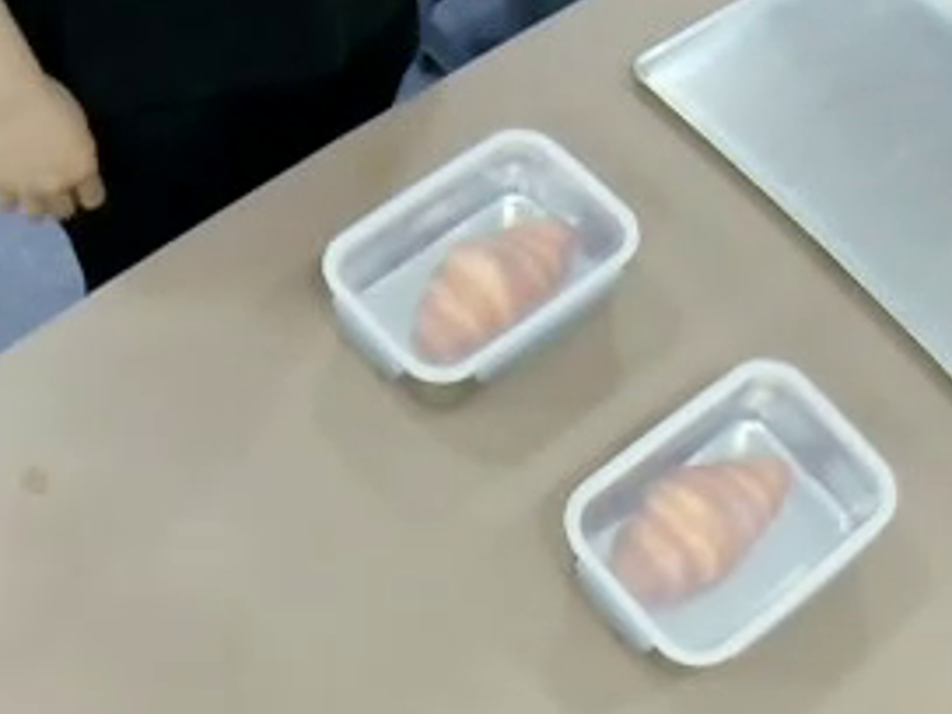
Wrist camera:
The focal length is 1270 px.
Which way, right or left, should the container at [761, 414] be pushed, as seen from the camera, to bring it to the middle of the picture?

left

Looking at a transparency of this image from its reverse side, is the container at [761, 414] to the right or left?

left

